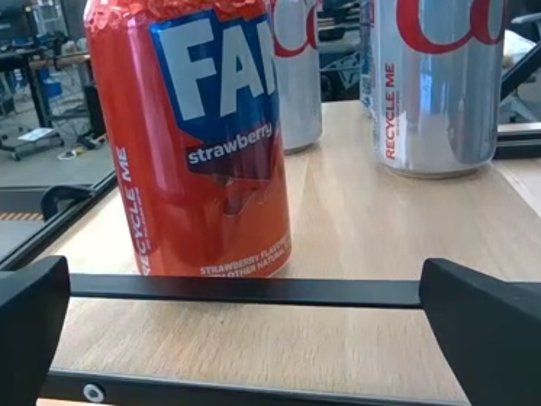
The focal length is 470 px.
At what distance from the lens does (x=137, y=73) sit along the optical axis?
0.551 ft

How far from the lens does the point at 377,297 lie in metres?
0.16

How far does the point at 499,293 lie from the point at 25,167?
4476 millimetres

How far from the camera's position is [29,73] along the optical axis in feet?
14.44

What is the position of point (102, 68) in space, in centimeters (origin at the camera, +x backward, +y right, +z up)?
(-17.5, -6.6, 5.2)

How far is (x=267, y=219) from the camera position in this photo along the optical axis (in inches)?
7.86

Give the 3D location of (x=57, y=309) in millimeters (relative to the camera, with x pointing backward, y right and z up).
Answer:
(-94, -45, -23)

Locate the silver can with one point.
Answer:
(438, 54)

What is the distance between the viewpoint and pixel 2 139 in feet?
14.97

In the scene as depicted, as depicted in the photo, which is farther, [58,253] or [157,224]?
[58,253]

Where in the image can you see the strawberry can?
(193, 113)

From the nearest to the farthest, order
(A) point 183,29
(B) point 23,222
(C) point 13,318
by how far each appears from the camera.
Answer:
(C) point 13,318 → (A) point 183,29 → (B) point 23,222

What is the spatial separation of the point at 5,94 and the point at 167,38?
555.9 cm

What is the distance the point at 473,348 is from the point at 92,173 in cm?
384.6

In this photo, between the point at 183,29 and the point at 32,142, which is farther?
the point at 32,142

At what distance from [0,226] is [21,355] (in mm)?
3282

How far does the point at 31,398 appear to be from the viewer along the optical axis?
0.08 metres

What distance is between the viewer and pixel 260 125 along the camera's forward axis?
18.7cm

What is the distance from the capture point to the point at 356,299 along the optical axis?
16.2 cm
